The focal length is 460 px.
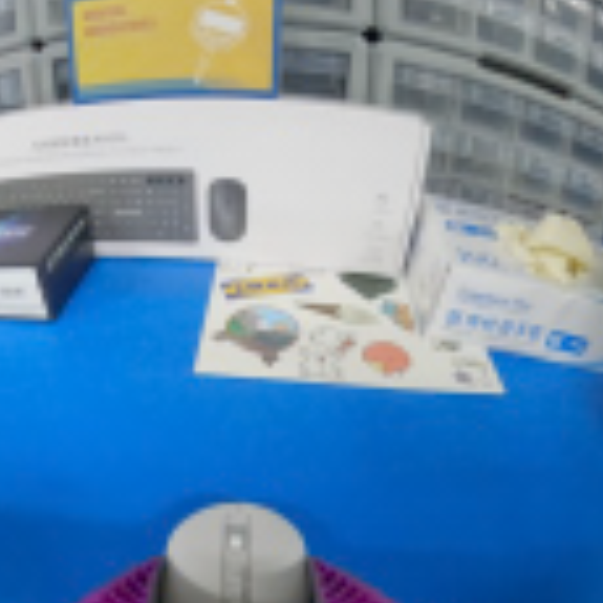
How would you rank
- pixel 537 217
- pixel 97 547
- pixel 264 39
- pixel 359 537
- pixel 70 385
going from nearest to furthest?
pixel 97 547
pixel 359 537
pixel 70 385
pixel 264 39
pixel 537 217

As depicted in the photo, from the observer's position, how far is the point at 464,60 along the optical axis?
13.11 inches

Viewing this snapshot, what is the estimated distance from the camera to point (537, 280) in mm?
293

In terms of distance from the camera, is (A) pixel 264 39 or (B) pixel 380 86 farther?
(B) pixel 380 86

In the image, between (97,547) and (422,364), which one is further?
(422,364)

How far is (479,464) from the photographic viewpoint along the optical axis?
24.2 centimetres

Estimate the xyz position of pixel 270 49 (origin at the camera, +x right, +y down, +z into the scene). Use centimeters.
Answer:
(-1.4, -17.4, 27.9)

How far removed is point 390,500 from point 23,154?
0.366 meters

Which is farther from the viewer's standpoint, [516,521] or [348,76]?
[348,76]

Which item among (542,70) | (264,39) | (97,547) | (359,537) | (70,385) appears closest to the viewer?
(97,547)

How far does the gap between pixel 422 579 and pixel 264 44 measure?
32.7 centimetres

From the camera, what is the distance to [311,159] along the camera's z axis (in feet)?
1.072

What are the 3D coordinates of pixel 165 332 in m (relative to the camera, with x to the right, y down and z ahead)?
(-0.092, 0.020, 0.301)

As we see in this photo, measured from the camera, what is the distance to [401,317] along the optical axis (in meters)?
0.342

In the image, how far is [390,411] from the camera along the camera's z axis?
266 mm

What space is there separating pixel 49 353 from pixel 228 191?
0.176m

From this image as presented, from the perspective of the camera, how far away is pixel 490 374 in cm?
30.3

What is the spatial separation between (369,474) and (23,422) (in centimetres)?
20.1

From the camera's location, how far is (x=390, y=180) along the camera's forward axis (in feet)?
1.098

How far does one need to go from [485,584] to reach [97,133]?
383 mm

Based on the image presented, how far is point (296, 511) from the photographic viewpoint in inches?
8.11

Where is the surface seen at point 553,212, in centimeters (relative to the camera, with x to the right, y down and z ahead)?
(26.1, -10.2, 41.4)

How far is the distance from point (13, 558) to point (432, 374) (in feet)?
0.888
